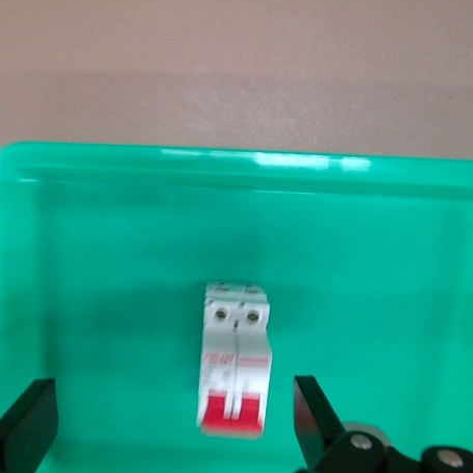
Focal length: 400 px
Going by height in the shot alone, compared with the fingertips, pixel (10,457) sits lower.
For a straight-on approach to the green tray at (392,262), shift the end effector 13.4cm right and 3.3cm up.
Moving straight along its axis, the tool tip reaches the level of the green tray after 9.6cm.
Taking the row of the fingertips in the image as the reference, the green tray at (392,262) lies above it.
